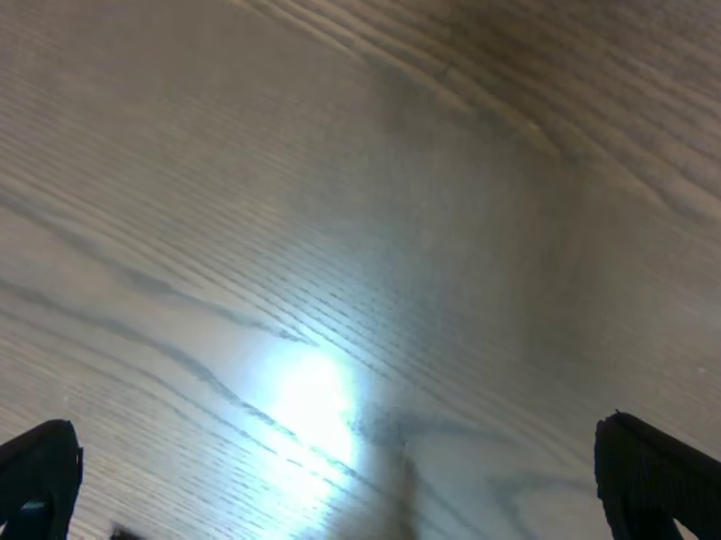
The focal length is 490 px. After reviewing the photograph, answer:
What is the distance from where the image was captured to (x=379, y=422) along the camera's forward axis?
0.337m

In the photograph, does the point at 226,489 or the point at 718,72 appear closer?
the point at 718,72

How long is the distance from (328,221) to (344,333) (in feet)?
0.251

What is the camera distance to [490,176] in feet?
1.020

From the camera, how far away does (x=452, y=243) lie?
0.318 metres

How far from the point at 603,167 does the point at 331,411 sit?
239 millimetres

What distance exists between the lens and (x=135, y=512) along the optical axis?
0.358 meters

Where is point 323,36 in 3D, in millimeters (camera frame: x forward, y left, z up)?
(306, 23, 147)

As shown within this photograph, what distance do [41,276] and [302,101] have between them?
0.725 feet

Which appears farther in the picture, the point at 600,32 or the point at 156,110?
the point at 156,110

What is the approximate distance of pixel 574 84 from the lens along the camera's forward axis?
11.83 inches

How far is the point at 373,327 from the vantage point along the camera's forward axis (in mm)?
328

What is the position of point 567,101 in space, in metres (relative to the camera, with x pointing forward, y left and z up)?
(0.302, -0.127, 0.104)

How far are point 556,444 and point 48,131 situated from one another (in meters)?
0.405

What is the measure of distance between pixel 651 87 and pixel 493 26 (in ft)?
0.339

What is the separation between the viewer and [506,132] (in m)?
0.307

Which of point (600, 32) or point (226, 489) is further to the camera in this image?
point (226, 489)

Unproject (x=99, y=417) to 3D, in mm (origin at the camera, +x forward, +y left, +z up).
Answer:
(350, 190, -108)

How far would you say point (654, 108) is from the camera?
299 mm

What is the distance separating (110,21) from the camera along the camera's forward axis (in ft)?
1.026

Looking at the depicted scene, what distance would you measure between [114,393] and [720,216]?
422 millimetres
